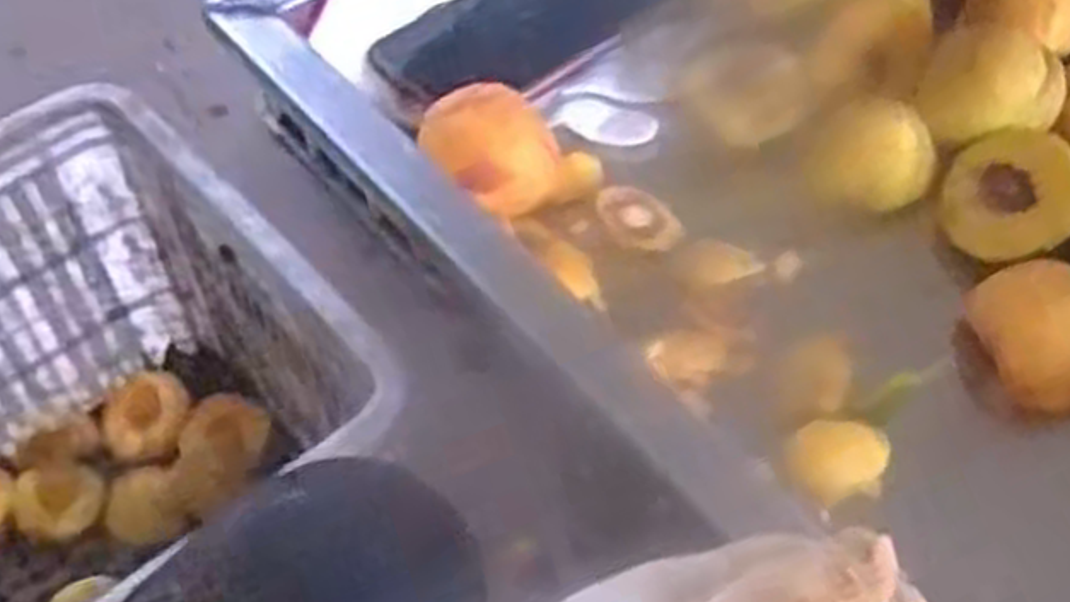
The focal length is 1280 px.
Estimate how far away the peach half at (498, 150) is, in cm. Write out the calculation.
Edges: (439, 99), (547, 199)
Actual size ≈ 6.3 cm
Size in pixels = √((547 - 439)² + (199 - 99)²) = 147 px
Distance from the camera = focal length · actual size / size in pixels = 1280 · 6.3 / 147 = 54.9 cm
